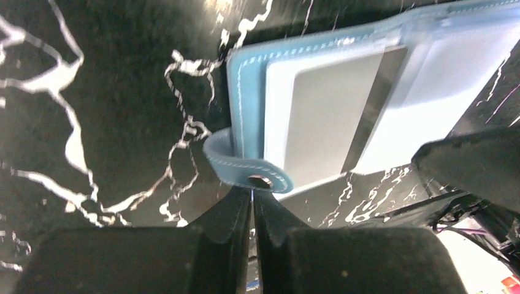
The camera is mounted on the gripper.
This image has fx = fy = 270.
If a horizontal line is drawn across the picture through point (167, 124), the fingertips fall below it.
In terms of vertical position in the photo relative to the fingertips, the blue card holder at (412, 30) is further up.
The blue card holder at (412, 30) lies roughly 103 mm from the fingertips.
